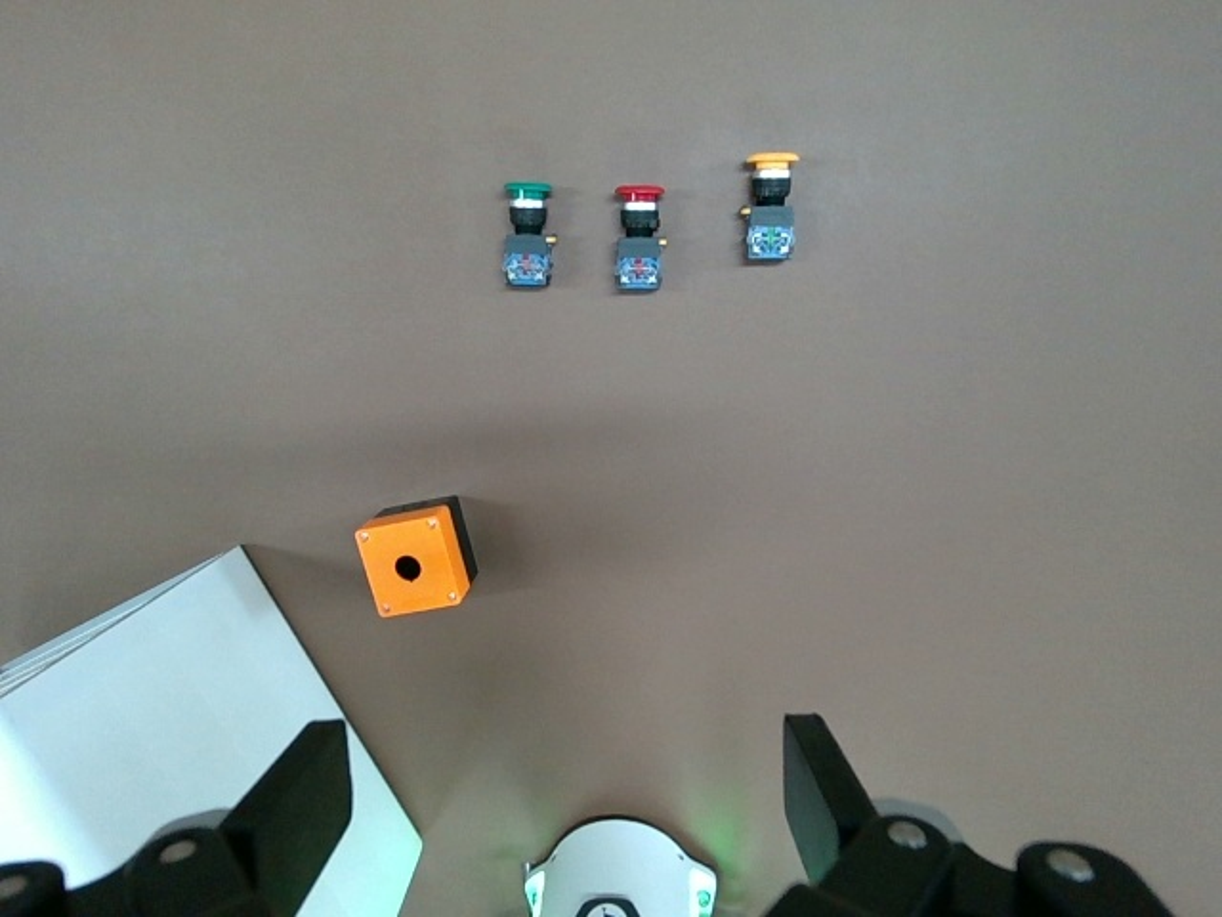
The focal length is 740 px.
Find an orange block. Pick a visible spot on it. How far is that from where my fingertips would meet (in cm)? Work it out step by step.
Where the fingertips would meet: at (566, 730), depth ≈ 16.4 cm
Orange block: at (413, 545), depth ≈ 59.5 cm
Forward = object depth − fingertip depth = 59.5 − 16.4 = 43.1 cm
Right of the fingertips ≈ -15.2 cm
Down from the fingertips ≈ 0.8 cm
Straight-line distance = √(forward² + right² + down²) = √(43.1² + (-15.2)² + 0.8²) = 45.7 cm
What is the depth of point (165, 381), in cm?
63.9
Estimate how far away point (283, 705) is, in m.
0.627
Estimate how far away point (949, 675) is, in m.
0.660
